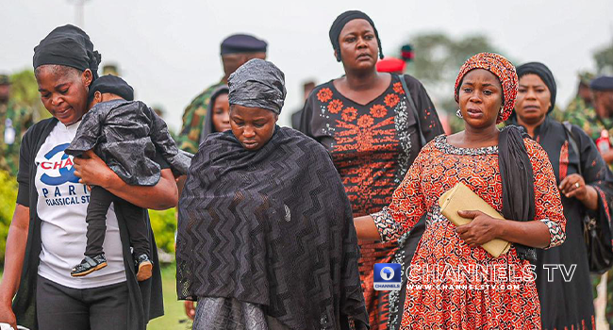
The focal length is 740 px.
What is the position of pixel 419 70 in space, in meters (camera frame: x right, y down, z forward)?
(9.30, -7.82, 61.31)

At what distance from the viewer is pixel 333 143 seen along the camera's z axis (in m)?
4.95

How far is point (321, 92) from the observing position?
521 cm

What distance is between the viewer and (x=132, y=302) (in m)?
3.68

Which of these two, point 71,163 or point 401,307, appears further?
point 401,307

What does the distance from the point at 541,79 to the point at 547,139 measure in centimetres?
48

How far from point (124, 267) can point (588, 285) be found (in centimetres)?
315

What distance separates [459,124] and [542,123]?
13299 millimetres

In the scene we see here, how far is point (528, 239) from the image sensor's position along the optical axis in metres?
3.62

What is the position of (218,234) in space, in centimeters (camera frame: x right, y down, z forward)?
(-40, 32, 341)

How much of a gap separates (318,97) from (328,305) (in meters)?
2.07

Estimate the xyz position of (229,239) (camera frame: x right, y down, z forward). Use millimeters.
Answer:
(-350, 337, 3389)

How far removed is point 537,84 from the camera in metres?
5.43

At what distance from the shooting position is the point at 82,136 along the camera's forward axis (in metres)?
3.61

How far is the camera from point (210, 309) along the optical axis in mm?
3367

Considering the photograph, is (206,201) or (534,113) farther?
(534,113)

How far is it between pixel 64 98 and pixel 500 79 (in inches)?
86.8

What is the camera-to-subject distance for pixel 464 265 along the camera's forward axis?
12.1 feet

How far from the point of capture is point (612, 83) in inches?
329

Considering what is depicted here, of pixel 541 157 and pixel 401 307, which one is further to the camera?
pixel 401 307

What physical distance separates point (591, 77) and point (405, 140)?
8.18 m
